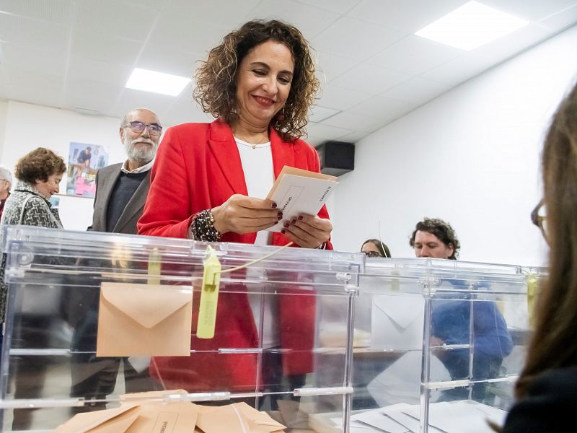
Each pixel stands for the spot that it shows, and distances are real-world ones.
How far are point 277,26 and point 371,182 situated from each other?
4474mm

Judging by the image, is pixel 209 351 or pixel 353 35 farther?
pixel 353 35

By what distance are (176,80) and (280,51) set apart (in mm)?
3468

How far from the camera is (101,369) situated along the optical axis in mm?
589

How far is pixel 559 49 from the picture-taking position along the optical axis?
3273 mm

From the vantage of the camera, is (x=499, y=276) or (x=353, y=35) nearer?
(x=499, y=276)

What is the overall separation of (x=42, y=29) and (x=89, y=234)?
11.9ft

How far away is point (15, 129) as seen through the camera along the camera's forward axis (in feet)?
16.4

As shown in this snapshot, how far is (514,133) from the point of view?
11.8 ft

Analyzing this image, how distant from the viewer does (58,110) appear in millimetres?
5176

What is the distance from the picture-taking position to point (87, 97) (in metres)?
4.80

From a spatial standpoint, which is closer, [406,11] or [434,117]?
[406,11]

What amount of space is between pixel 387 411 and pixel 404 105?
13.9 ft

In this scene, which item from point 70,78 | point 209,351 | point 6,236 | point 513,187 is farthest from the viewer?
point 70,78

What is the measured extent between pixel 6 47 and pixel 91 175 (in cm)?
172

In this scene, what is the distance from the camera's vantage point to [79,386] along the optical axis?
580mm

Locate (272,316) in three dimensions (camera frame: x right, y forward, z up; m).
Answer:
(-0.02, 0.72, -0.15)

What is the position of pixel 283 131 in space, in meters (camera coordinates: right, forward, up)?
(-0.01, 1.22, 0.22)

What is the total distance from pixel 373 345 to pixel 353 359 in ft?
0.49

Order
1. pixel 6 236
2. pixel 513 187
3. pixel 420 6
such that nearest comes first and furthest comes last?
pixel 6 236, pixel 420 6, pixel 513 187

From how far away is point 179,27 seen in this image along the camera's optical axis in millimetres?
3359

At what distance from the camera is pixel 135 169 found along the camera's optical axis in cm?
226

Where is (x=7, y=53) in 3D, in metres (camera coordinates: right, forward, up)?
(-2.33, 3.92, 1.35)
